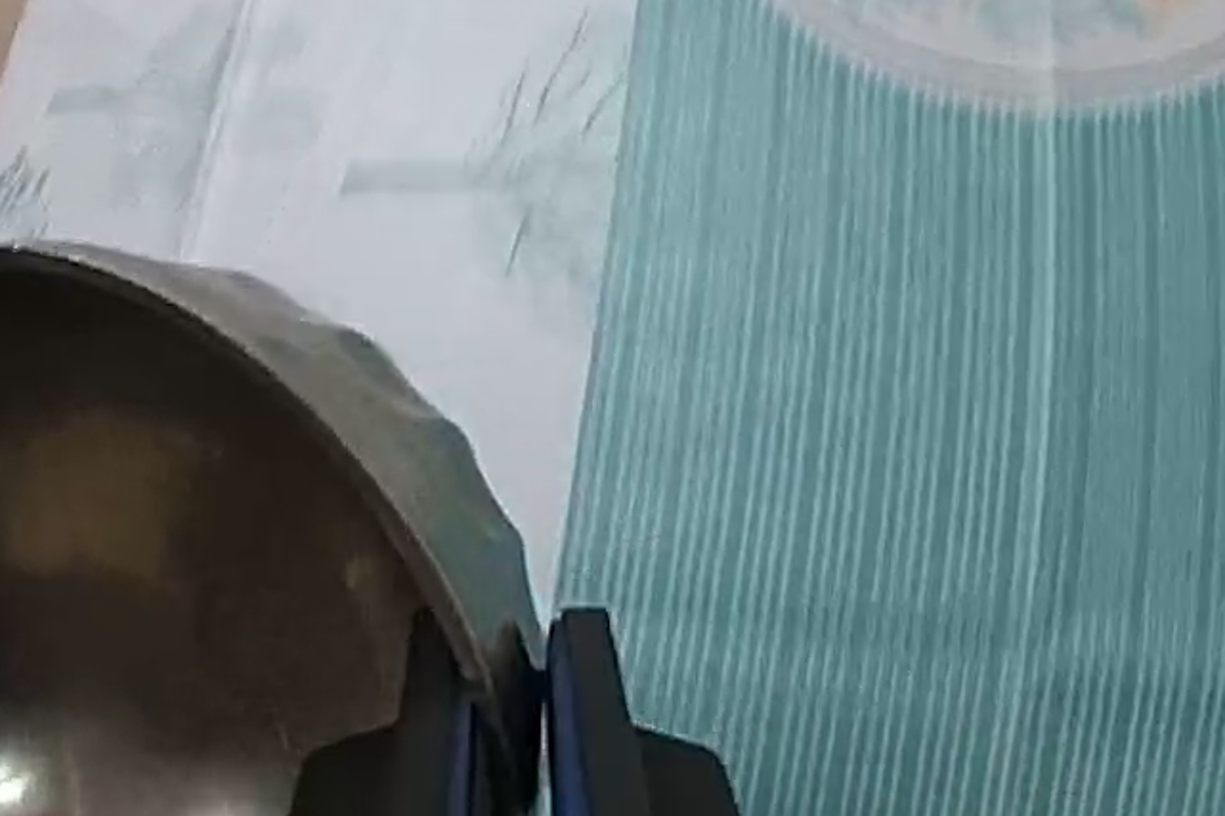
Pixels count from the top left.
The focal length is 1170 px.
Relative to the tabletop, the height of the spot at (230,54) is 0.0 centimeters.
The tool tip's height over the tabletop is 16.1 centimeters.
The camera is 28.7 centimeters above the tabletop.
